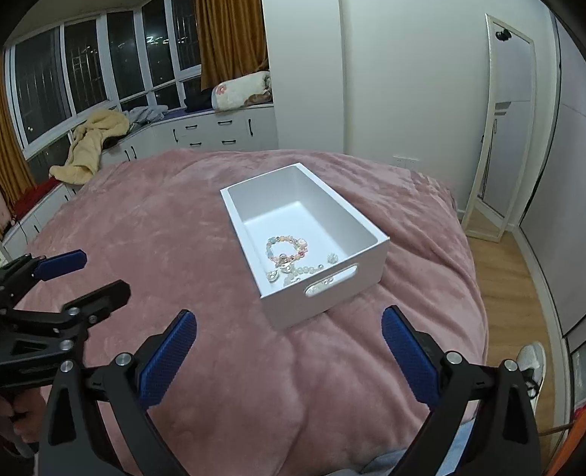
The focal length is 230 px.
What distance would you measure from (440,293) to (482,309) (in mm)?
93

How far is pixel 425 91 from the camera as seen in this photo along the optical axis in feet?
2.90

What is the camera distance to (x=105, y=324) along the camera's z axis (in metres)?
0.32

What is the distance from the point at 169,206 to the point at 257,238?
30.8 cm

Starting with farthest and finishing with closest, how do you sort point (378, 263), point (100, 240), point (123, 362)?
point (100, 240) → point (378, 263) → point (123, 362)

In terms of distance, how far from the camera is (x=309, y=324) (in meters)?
0.32

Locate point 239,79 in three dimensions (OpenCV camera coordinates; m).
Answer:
(-0.378, -1.143, 1.358)

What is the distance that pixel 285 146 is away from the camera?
127.5 centimetres

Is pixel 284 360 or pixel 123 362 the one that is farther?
pixel 284 360

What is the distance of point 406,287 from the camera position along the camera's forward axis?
330 millimetres

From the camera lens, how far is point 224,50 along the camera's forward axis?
5.009ft

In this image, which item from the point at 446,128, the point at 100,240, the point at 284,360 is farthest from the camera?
the point at 446,128

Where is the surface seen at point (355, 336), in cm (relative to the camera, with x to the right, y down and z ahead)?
(8.7, 13.6, 29.5)

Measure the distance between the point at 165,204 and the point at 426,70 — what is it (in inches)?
51.48

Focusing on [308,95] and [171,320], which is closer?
[171,320]

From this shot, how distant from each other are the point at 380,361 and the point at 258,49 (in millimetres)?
2264

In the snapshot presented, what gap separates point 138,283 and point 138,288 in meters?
0.01

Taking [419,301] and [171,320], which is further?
[171,320]

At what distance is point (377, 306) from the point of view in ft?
1.04

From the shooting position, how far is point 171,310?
361mm

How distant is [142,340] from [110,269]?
228 millimetres

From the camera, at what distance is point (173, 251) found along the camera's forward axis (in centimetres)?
46.0

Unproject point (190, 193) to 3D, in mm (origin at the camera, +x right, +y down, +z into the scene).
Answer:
(-301, -131, 628)
